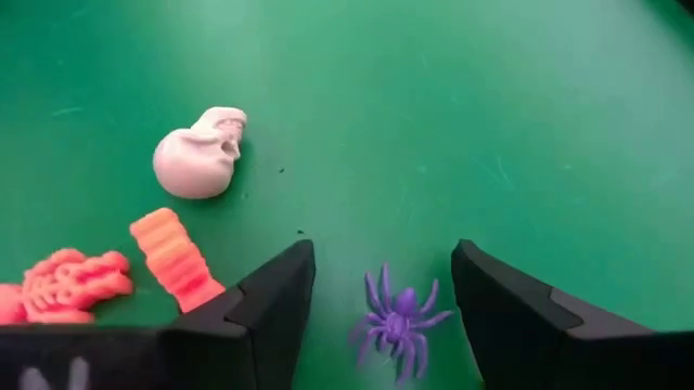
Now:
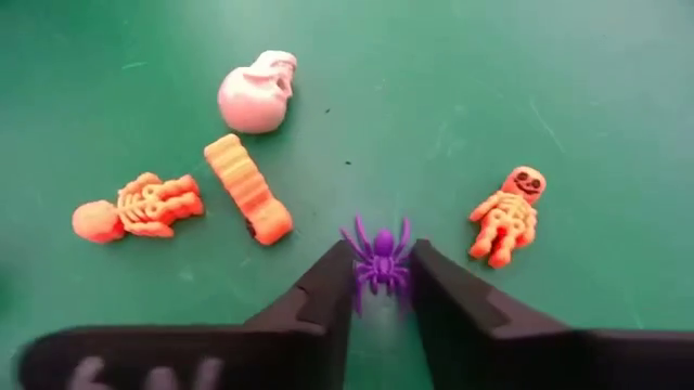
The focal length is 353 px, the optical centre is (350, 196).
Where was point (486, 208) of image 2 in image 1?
moved
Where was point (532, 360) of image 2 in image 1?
on the gripper
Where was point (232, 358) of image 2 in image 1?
on the gripper
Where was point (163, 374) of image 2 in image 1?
on the gripper
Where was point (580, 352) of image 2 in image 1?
on the gripper
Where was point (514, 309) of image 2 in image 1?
on the gripper
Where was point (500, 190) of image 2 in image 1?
moved
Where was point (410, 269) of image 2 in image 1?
on the gripper
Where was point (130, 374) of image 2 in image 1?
on the gripper
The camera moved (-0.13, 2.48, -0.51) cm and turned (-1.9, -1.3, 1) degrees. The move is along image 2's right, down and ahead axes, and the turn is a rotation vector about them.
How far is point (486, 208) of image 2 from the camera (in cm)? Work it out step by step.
Match in image 1: it moved, so can't triangulate
Depth by eye ≈ 11.2 cm
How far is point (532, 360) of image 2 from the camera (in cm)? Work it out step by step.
Match in image 1: it moves with the camera, so can't triangulate
Depth by eye ≈ 4.6 cm
